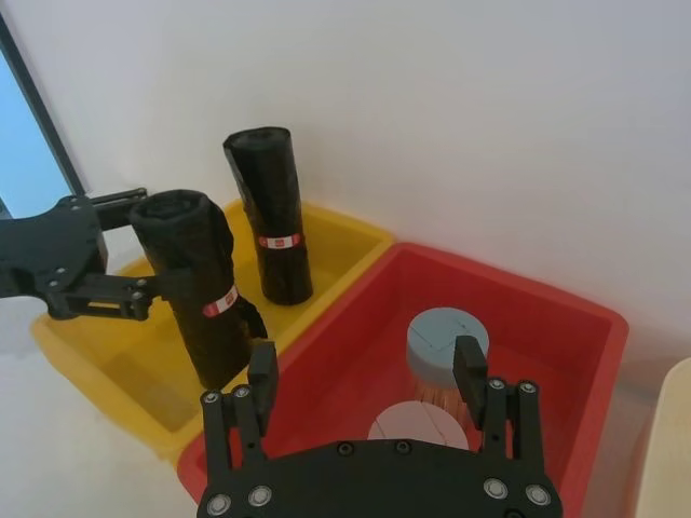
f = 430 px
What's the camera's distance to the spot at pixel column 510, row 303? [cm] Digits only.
30.6
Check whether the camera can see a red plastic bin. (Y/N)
Y
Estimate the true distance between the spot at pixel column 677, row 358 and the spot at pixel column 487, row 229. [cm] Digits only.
14.9
